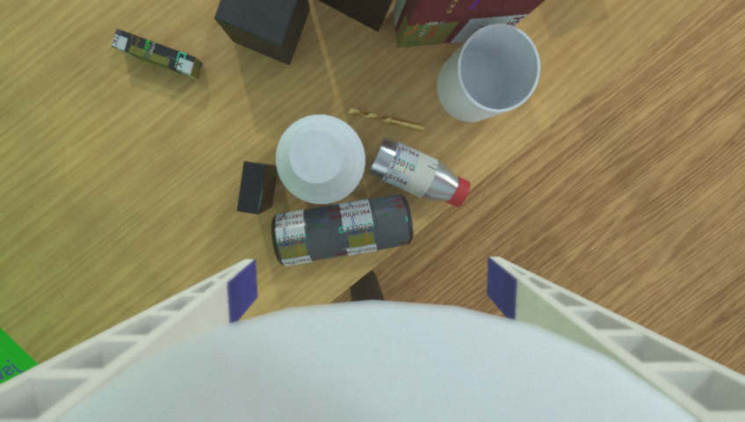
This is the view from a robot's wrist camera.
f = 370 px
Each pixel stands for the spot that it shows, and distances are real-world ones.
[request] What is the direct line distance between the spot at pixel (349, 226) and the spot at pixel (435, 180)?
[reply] around 4 inches
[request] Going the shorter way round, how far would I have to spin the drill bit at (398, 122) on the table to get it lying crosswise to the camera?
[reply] around 13 deg
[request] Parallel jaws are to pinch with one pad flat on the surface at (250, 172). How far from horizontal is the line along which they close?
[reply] around 90 deg
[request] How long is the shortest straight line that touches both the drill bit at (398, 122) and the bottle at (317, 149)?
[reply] around 1 inch
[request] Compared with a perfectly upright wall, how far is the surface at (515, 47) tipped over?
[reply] around 0 deg
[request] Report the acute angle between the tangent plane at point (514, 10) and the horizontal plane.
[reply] around 90 deg
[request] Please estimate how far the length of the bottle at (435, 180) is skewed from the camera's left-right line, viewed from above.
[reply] around 24 deg
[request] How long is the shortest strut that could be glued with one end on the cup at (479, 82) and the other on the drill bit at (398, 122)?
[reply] around 1 inch
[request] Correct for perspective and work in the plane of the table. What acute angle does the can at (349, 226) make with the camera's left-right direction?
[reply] around 9 deg
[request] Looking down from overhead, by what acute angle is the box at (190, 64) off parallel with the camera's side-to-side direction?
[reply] around 19 deg
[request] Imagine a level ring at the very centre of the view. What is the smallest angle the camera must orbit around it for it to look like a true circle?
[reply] around 8 deg
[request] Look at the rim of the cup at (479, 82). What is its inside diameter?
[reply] around 3 inches
